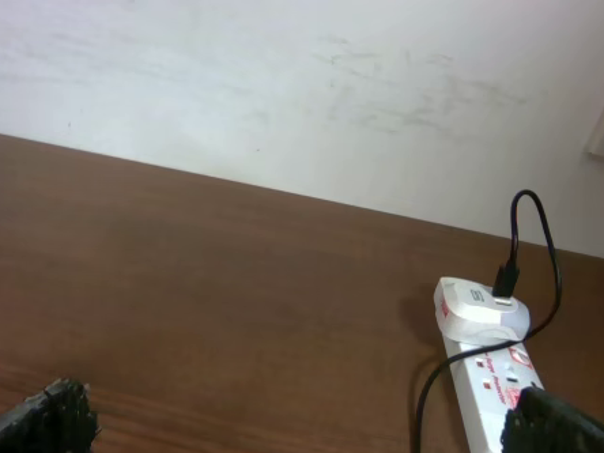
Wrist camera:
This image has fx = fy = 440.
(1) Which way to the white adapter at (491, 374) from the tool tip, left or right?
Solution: Going by the photo, right.
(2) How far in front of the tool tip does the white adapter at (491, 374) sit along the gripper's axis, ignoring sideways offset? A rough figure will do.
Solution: 7 in from the fingertips.
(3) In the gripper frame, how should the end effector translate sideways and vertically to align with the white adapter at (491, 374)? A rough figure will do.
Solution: It's 6 in right and 6 in down in the gripper's frame.
